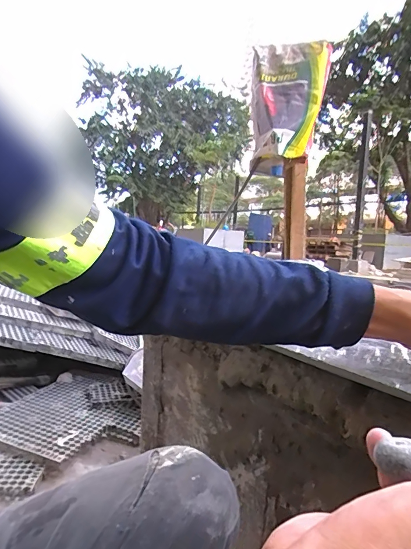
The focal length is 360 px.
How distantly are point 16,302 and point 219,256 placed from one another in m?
1.522

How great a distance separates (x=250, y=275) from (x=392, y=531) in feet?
0.694

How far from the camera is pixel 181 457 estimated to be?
1.156ft

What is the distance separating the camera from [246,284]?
311 millimetres

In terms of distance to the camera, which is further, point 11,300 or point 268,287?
point 11,300

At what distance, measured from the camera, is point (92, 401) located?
55.13 inches

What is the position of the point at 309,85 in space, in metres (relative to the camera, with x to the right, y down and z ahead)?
(0.375, -0.676, 1.286)

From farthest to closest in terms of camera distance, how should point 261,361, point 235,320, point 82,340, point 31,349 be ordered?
point 82,340 > point 31,349 > point 261,361 > point 235,320

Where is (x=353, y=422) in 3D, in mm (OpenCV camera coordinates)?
(150, 150, 363)

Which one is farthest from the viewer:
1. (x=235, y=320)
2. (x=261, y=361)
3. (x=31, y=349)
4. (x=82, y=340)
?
(x=82, y=340)

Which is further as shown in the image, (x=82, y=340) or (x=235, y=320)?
(x=82, y=340)

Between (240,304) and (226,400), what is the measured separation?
30.9 cm

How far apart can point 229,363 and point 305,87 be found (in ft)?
3.747

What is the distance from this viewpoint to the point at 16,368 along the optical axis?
1.644 m

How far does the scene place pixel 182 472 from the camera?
0.335 metres

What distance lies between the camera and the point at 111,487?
0.334 m

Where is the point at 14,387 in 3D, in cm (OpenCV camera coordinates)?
(-83.7, 49.7, 157.2)

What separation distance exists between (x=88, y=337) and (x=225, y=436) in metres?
1.146

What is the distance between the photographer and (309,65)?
1.286 meters

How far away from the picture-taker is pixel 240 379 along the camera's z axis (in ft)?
1.647

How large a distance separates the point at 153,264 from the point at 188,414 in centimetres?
44.1

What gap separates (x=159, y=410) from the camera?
0.752m
